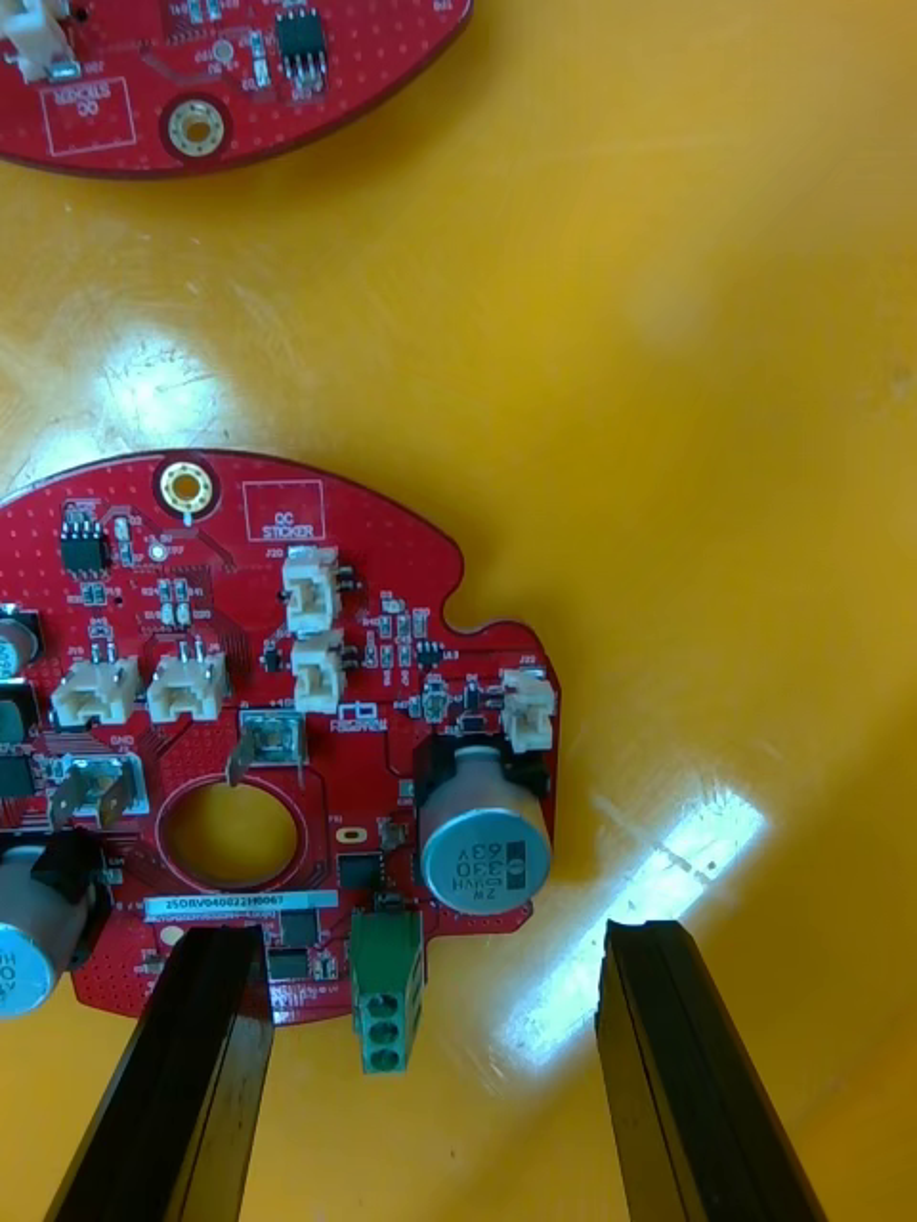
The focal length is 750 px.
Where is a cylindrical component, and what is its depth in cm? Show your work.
Location: (476, 842)
Opposite edges: (479, 747), (489, 912)
Span in the image = √((489 − 479)² + (912 − 747)²) = 165 px
True span ≈ 2.0 cm
Depth = focal length × true span / span in the image = 750 × 2.0 / 165 = 9.1 cm
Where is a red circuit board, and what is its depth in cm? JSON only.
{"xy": [142, 86], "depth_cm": 8.1}
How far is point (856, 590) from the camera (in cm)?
11.1
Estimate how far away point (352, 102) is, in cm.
8.1
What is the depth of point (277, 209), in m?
0.097
